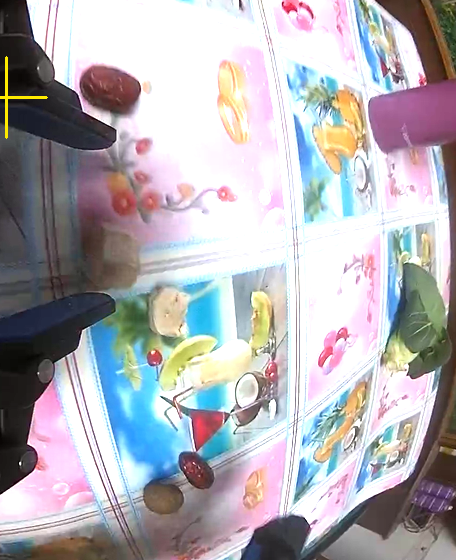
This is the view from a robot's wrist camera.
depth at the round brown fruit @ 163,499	6 in.
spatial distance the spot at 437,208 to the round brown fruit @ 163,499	18 in.
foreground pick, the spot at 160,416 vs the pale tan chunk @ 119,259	The pale tan chunk @ 119,259.
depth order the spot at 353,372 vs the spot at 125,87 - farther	The spot at 353,372.
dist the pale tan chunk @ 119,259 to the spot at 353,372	10 in.
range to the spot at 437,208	15 in.
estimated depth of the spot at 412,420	17 in.
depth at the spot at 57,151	5 in.
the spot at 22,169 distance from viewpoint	4 in.
